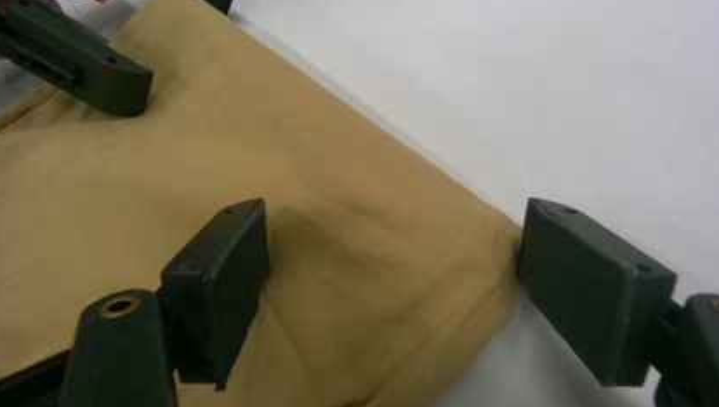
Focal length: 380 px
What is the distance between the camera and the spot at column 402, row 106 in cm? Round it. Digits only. 14
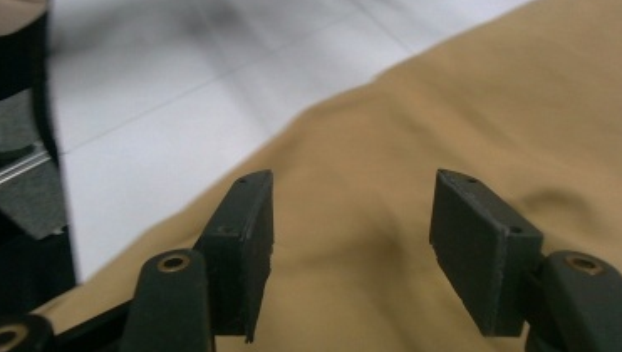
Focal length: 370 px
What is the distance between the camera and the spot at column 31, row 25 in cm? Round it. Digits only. 27
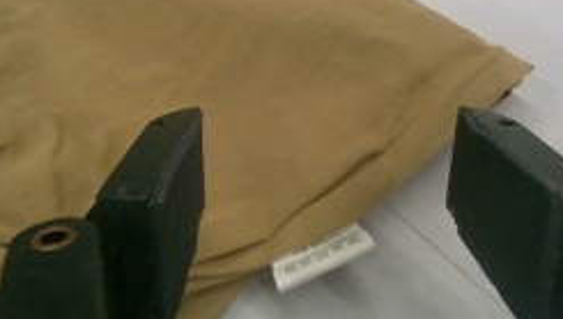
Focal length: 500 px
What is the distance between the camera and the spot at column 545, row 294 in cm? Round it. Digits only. 7
